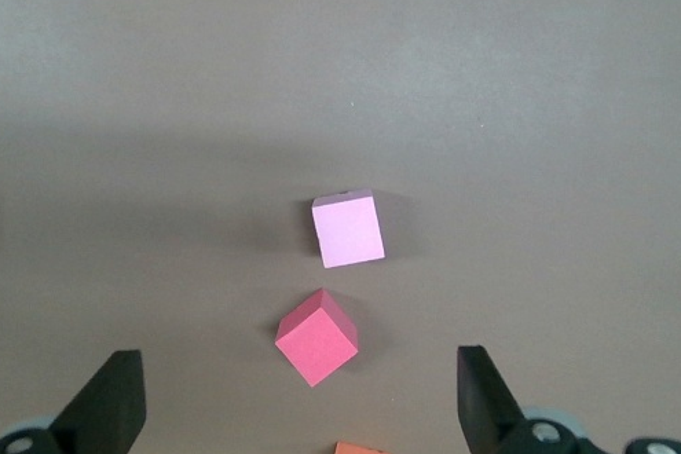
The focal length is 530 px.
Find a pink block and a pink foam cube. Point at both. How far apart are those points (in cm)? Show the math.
Pink block: at (348, 227), depth ≈ 50.8 cm
Pink foam cube: at (317, 336), depth ≈ 51.6 cm
Offset across the image ≈ 11.1 cm
Depth offset = 51.6 - 50.8 = 0.8 cm
Total distance = √(offset across the image² + depth offset²) = √(11.1² + 0.8²) = 11.1 cm
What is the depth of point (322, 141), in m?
0.56
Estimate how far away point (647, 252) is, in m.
0.56
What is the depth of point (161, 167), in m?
0.56
